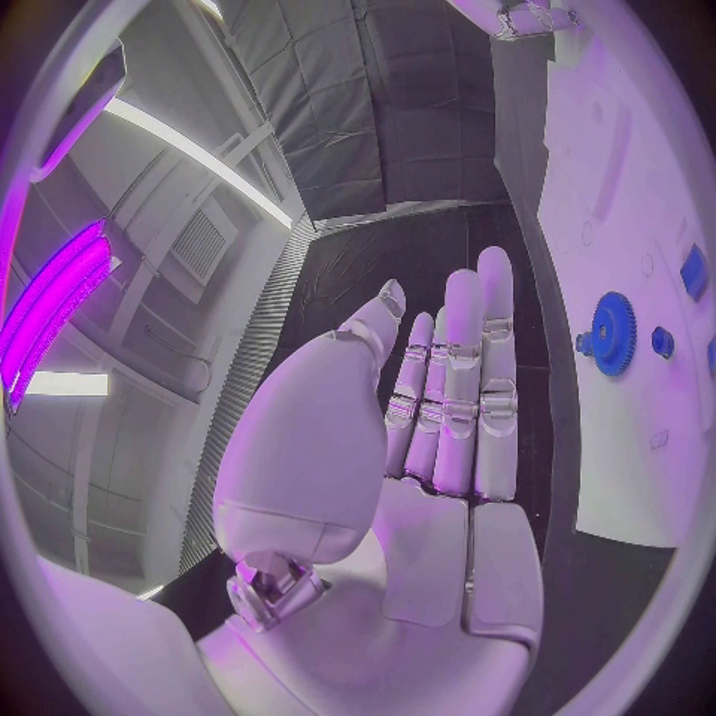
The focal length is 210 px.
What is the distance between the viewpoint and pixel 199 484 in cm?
97.7

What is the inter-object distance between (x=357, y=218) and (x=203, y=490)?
1.79m

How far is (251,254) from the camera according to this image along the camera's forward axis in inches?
64.92

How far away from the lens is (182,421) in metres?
1.14

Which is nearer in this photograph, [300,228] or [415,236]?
[415,236]

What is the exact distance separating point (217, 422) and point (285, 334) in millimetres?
682

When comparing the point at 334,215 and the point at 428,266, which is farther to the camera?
the point at 334,215

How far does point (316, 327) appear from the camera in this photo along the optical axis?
1.04m

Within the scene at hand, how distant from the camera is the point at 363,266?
3.558 feet

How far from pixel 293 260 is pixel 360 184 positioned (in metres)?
0.67

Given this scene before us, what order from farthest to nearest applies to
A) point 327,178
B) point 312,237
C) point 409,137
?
point 312,237, point 327,178, point 409,137

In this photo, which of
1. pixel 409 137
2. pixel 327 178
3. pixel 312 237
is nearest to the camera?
pixel 409 137

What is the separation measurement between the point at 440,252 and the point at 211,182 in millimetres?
1723

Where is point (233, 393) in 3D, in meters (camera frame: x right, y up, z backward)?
(-0.825, -0.169, -1.145)

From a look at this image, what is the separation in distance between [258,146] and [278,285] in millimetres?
1698

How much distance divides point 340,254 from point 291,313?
16.88 inches

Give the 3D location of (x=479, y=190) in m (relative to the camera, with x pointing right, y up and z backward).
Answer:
(0.723, 0.834, -0.947)

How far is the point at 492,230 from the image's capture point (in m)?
0.88

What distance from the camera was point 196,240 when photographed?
122.7 cm

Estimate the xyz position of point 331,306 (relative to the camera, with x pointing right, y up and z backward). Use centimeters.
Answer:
(-15.7, 23.0, -105.8)

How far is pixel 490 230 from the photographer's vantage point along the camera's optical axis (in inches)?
34.78

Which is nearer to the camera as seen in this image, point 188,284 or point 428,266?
point 428,266

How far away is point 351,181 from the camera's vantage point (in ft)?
3.54
